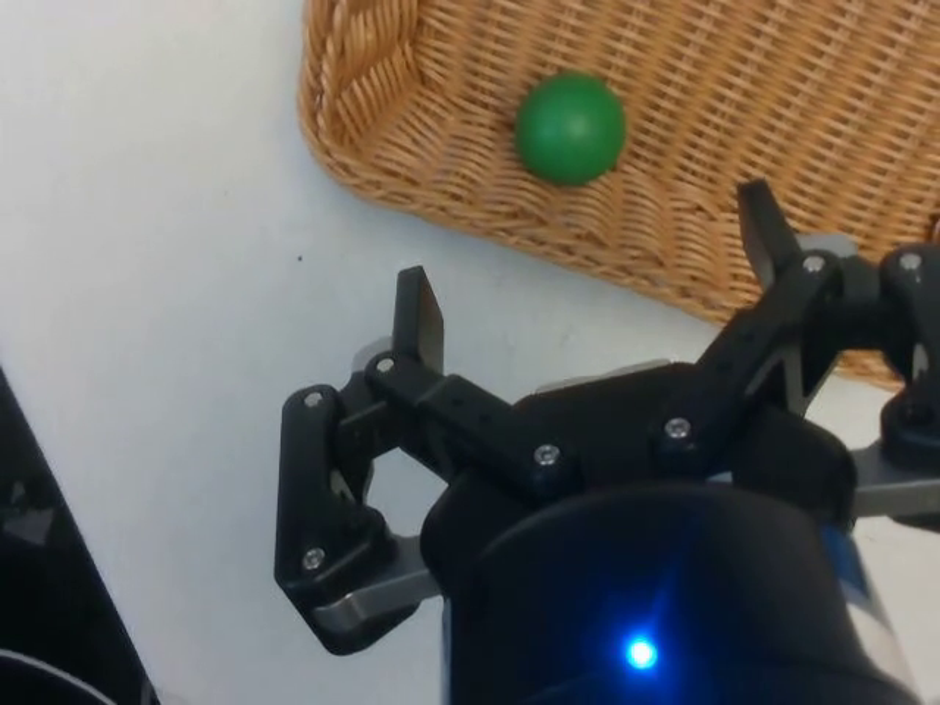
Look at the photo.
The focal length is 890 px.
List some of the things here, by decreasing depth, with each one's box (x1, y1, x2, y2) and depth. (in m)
1. brown wicker basket: [300, 0, 940, 322], 0.376 m
2. green ball: [516, 72, 627, 185], 0.346 m

